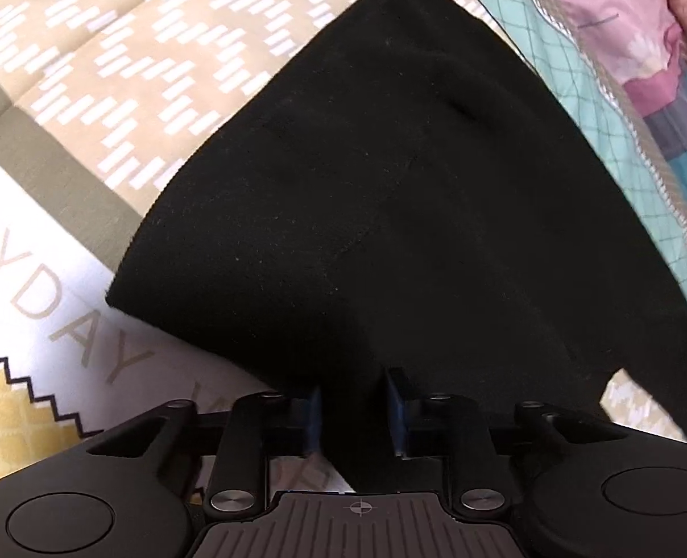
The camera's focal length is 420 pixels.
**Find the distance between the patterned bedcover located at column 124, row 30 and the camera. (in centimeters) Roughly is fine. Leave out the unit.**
15

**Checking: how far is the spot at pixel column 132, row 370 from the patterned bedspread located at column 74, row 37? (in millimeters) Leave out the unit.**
142

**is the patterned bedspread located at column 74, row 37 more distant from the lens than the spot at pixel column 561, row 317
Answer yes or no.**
no

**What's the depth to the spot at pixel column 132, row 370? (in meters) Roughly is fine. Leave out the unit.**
0.12

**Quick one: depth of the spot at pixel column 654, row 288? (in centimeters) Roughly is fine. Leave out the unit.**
32

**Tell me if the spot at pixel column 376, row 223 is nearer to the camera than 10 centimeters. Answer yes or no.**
no

